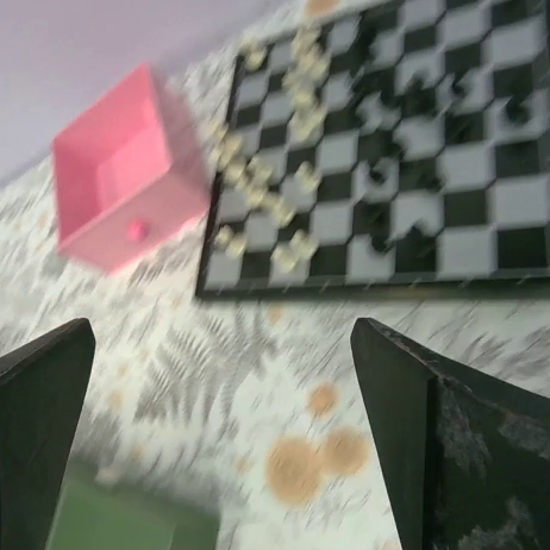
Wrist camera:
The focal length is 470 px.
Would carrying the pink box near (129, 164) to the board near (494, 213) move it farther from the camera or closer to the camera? Closer
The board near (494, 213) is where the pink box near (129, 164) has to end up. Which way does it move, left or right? Right
